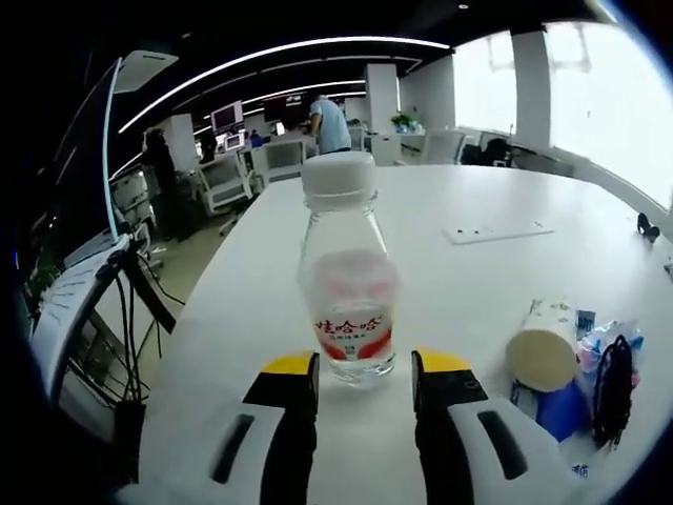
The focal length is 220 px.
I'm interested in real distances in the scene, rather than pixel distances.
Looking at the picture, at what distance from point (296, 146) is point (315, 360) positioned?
2286 mm

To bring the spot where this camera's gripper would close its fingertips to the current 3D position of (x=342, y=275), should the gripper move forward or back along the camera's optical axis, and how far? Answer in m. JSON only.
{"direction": "back", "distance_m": 0.025}

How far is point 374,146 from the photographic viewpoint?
2.630 m

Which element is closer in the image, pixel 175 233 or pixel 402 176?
pixel 402 176

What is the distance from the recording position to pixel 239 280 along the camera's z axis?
1.032 feet

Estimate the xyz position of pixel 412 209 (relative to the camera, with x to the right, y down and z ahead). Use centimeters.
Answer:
(11.9, -10.7, 46.7)

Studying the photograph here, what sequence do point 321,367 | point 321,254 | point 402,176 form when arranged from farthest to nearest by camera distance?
point 402,176 > point 321,367 > point 321,254

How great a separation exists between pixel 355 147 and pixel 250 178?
138.2 cm

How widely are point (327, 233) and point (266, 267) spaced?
278mm

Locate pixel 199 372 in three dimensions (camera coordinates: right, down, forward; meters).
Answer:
(-0.178, 0.128, 0.178)

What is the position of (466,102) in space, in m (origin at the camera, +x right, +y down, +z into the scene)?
(1.931, -2.787, 2.890)

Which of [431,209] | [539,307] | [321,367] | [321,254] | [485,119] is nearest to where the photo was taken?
[321,254]

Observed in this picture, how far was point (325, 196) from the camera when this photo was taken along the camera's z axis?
0.084m

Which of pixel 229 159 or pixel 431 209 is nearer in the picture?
pixel 431 209

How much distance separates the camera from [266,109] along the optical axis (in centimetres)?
232.0

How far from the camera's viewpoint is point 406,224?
41.4 cm

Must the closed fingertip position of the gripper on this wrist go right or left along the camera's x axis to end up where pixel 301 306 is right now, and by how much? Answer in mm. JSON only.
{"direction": "left", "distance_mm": 66}

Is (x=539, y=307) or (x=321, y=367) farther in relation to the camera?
(x=321, y=367)

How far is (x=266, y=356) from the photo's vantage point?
0.668ft

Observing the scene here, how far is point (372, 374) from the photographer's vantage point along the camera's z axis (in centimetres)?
14.7

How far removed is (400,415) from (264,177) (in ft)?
7.860

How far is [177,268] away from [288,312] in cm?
246.8

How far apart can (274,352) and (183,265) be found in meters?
2.468

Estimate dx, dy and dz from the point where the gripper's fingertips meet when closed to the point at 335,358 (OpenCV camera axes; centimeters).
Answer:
(-1.1, 1.2, 0.7)

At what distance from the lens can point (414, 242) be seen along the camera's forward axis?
1.174 feet

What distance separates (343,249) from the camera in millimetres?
96

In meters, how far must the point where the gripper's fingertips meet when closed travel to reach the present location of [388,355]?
0.032
